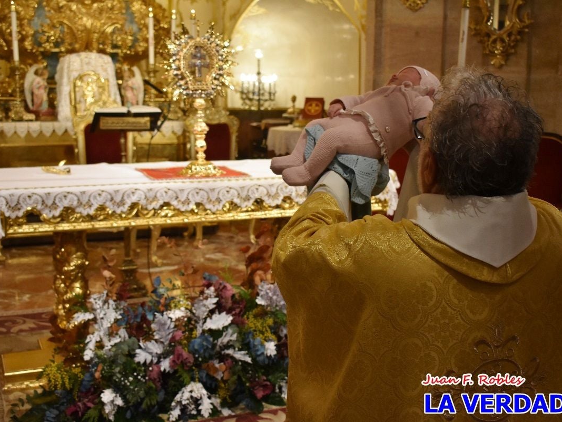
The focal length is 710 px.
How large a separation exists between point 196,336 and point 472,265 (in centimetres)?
204

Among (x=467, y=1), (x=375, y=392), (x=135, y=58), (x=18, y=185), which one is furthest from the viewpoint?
(x=135, y=58)

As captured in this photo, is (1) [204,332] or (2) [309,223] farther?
(1) [204,332]

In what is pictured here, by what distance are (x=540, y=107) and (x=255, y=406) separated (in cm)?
378

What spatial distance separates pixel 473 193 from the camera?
1.52m

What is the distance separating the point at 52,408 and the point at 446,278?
2.18 m

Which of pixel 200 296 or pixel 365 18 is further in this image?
pixel 365 18

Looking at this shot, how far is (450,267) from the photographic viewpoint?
5.00ft

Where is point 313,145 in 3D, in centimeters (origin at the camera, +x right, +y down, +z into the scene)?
(8, -16, 181)

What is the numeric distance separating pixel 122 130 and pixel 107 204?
2.51ft

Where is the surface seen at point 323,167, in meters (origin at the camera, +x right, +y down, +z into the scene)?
(0.10, -0.11, 1.76)

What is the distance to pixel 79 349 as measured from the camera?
3.39 m

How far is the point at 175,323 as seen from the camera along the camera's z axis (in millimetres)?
3304

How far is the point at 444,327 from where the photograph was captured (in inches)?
61.0

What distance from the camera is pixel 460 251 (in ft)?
4.96

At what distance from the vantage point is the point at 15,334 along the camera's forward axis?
4.33 metres

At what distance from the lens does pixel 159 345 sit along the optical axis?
323 centimetres

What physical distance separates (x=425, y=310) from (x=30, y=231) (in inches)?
98.1

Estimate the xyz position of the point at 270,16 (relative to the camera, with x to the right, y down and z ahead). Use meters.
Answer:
(-0.17, -3.21, 11.80)

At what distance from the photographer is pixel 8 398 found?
3447 mm

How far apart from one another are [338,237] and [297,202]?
2509mm

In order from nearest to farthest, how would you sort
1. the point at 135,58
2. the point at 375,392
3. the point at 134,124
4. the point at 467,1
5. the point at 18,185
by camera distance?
the point at 375,392 → the point at 467,1 → the point at 18,185 → the point at 134,124 → the point at 135,58
